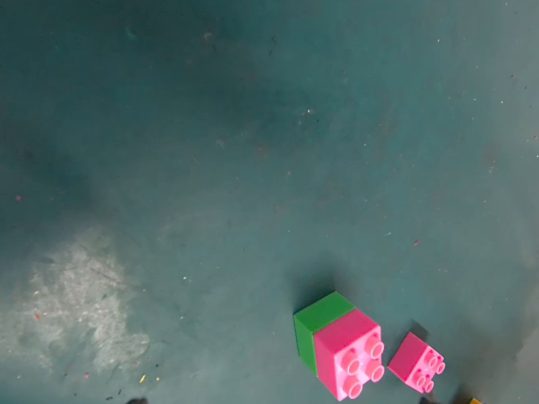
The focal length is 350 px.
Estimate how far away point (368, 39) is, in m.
0.18
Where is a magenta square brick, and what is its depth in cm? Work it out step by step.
Pixel: (346, 343)
Edge pixels: (331, 323), (367, 381)
Span in pixels = √((367 - 331)² + (381 - 323)²) = 68 px
Physical span ≈ 3.6 cm
Depth = focal length × physical span / span in pixels = 350 × 3.6 / 68 = 18.5 cm
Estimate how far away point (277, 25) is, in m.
0.15
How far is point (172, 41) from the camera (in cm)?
13.2
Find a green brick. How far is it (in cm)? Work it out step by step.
Pixel: (318, 315)
Edge pixels: (299, 354), (336, 292)
Span in pixels = √((336 - 299)² + (354 - 292)²) = 72 px
Physical span ≈ 4.1 cm
Depth = focal length × physical span / span in pixels = 350 × 4.1 / 72 = 19.9 cm
